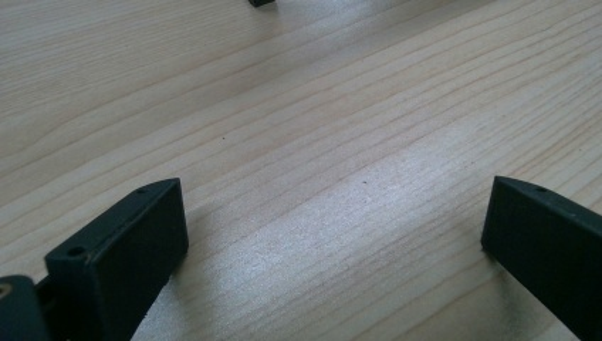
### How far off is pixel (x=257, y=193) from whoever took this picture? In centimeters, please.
It's about 14.0 centimetres away.

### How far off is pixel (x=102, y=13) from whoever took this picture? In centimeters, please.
It's about 19.5 centimetres away.

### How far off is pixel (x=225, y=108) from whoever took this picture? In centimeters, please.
It's about 16.1 centimetres away.

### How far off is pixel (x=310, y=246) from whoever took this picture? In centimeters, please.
It's about 12.9 centimetres away.

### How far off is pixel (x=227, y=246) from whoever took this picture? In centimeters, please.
It's about 12.9 centimetres away.

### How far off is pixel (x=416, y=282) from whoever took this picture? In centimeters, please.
It's about 12.2 centimetres away.

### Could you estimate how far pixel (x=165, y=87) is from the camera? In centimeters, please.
Roughly 16.7 centimetres from the viewpoint.

